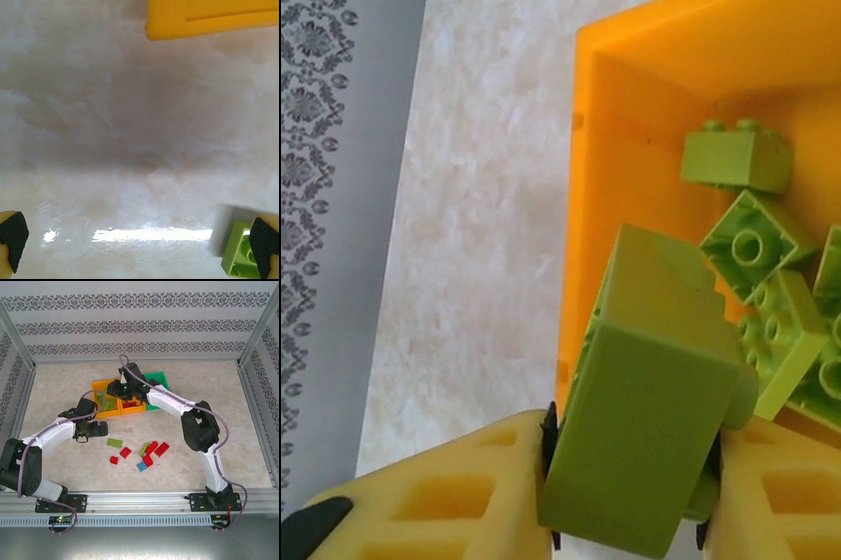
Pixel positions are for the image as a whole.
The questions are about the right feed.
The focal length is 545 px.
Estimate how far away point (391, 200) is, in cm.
55.2
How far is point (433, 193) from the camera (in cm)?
44.1
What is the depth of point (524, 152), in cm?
35.5
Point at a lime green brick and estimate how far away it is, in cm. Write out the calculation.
Location: (647, 428)
Edge pixels: (575, 372), (744, 423)
Size in the image = √((744 − 575)² + (423 − 372)²) = 177 px
Real size ≈ 2.6 cm
Depth = focal length × real size ÷ size in the image = 545 × 2.6 ÷ 177 = 8.0 cm
